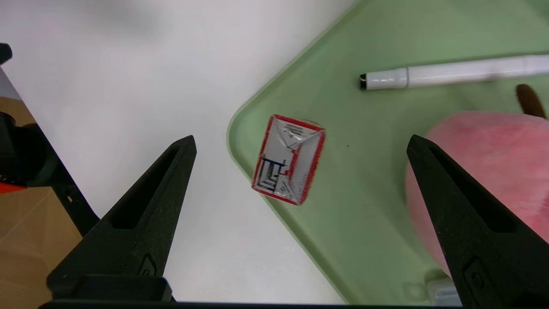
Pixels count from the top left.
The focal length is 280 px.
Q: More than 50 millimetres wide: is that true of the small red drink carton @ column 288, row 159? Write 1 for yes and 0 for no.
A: 0
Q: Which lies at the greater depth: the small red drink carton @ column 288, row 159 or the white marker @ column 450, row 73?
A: The white marker, it's more distant.
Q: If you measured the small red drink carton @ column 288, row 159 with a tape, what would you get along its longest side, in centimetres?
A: Approximately 4.9 centimetres.
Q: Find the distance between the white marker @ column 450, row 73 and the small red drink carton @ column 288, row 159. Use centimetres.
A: 15.5 centimetres or so.
